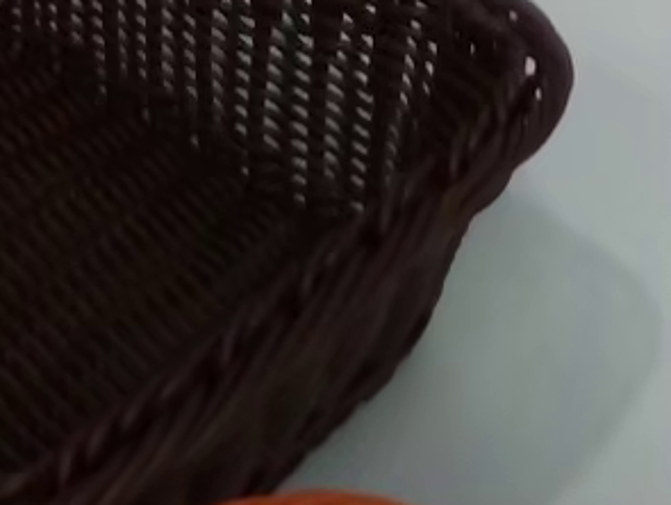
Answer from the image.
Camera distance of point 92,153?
Its depth is about 17.2 in.
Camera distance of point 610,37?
Its depth is about 19.5 in.
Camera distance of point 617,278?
Its depth is about 16.1 in.
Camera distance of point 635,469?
Its depth is about 14.2 in.
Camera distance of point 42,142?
Its depth is about 17.3 in.
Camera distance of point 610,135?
Its depth is about 18.0 in.
